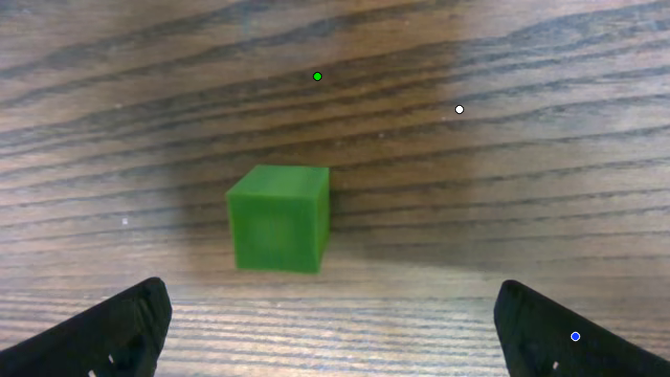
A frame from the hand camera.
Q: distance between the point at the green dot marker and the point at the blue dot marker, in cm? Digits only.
9.2

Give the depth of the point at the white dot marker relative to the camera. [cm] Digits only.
10.5

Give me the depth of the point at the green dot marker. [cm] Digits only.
10.6

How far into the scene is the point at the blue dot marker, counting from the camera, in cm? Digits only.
6.6

